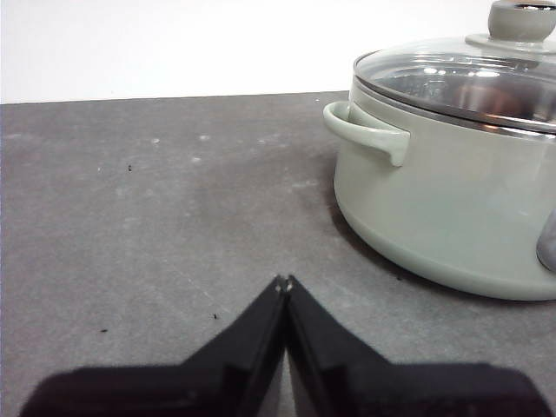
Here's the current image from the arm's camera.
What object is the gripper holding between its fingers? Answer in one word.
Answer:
Nothing
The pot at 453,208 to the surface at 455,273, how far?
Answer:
About 4.9 centimeters.
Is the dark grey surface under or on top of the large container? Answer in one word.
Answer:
Under
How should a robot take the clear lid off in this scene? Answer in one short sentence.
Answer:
Grip the round knob on top and lift the lid straight up.
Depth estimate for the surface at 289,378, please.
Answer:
About 23.3 centimeters.
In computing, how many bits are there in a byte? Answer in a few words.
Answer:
Eight bits
